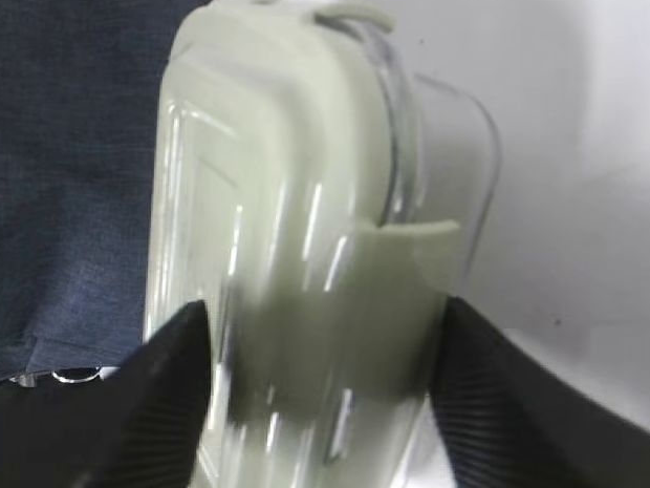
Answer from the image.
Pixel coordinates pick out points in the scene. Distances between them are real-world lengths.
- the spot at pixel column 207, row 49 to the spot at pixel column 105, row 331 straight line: 21.2 cm.
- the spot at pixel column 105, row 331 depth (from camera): 29.5 cm.
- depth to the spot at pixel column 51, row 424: 7.2 cm.
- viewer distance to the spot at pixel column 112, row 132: 24.4 cm.
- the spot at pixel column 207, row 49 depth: 13.3 cm.
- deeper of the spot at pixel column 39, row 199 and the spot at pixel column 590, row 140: The spot at pixel column 39, row 199.
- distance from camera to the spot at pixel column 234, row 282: 11.6 cm.
